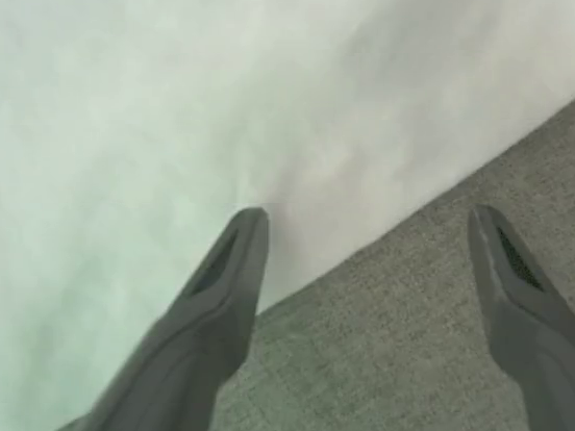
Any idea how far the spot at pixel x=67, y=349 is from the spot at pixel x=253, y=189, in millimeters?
56
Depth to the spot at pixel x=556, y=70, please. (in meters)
0.111
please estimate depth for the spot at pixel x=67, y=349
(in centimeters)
13.3
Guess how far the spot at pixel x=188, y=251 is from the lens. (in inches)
5.0
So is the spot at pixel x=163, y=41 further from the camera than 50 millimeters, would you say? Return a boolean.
True
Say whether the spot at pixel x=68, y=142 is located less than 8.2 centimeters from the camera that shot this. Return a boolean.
False
